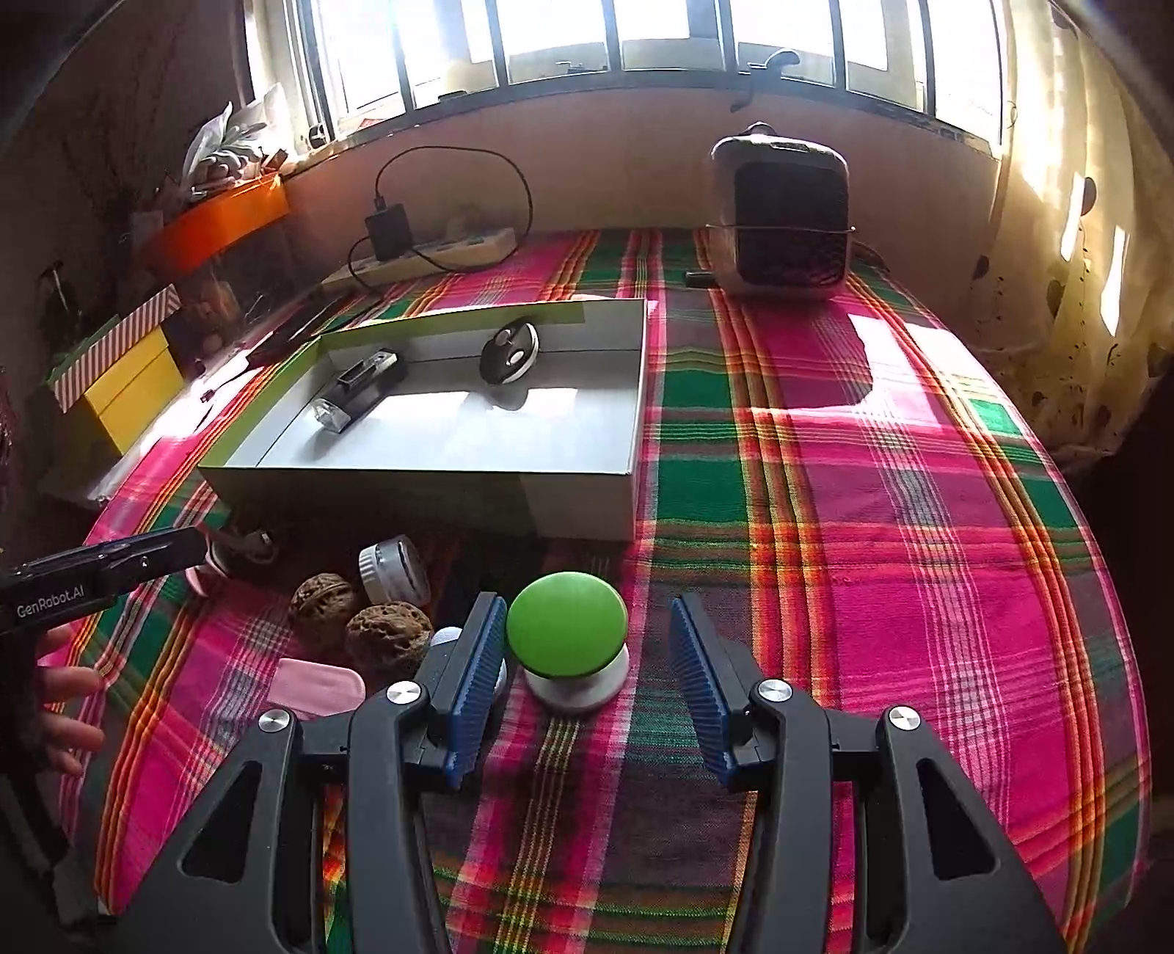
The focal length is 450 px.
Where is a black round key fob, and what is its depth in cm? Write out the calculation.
Position in the image: (511, 352)
Endpoints: (484, 379), (535, 328)
Size in the image = √((535 − 484)² + (379 − 328)²) = 72 px
Real size ≈ 4.2 cm
Distance from the camera = focal length × real size / size in the image = 450 × 4.2 / 72 = 26.2 cm
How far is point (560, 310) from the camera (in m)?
0.256
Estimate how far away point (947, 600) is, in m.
0.130
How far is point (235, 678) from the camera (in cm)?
14.0
